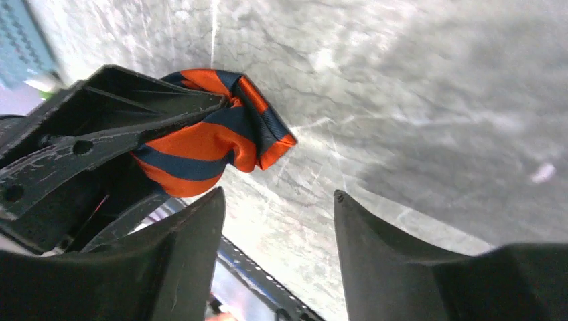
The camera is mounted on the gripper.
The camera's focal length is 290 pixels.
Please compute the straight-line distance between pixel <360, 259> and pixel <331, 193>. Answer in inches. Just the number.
3.2
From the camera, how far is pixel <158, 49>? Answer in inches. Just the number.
8.7
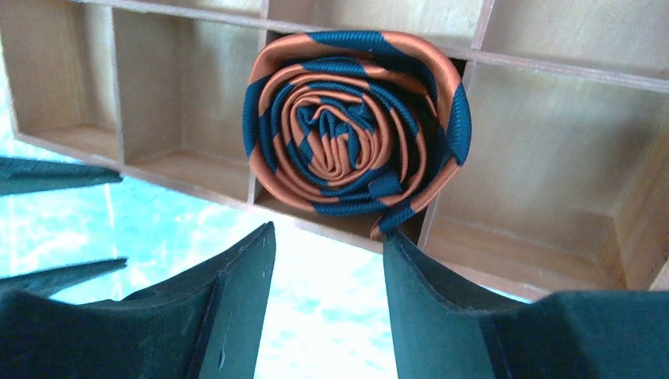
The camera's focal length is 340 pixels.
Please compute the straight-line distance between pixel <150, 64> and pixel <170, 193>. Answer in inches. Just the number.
3.9
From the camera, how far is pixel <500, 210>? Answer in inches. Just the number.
7.0
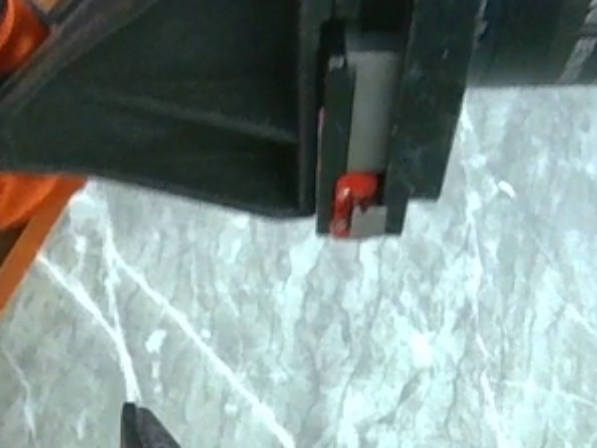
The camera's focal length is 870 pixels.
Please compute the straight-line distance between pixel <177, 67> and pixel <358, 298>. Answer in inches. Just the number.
6.7
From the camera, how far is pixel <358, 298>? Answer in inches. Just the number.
13.0
